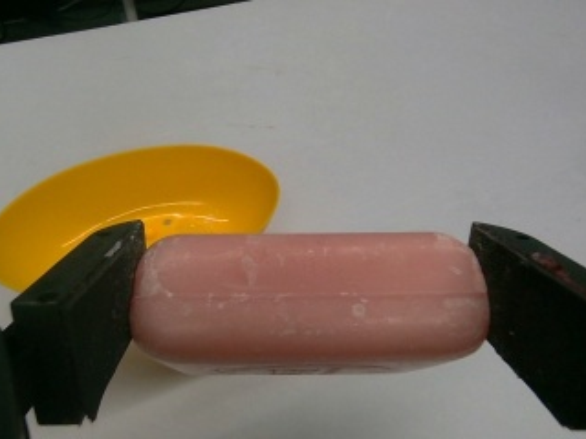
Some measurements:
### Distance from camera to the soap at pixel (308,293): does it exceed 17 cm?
no

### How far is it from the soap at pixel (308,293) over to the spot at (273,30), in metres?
0.350

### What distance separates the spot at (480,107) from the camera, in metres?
0.331

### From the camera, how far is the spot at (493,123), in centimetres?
32.0

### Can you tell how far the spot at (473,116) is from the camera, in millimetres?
323

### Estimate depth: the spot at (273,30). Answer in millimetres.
371

